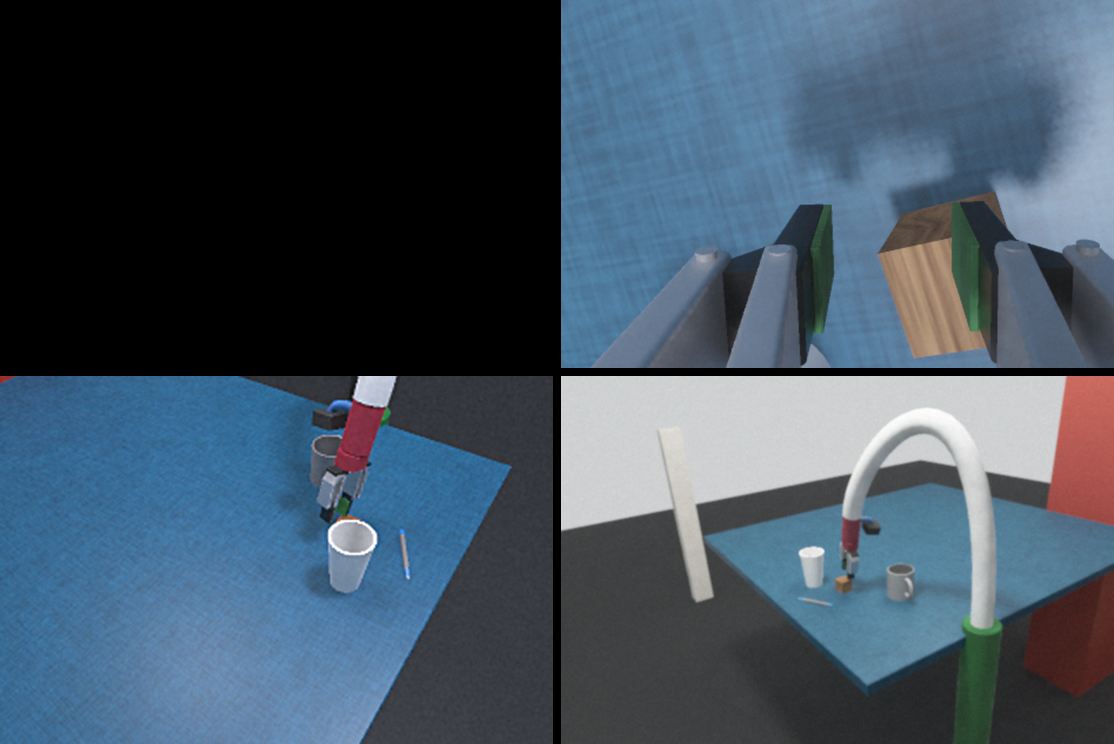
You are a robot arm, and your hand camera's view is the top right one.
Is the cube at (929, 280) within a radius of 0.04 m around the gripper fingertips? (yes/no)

yes

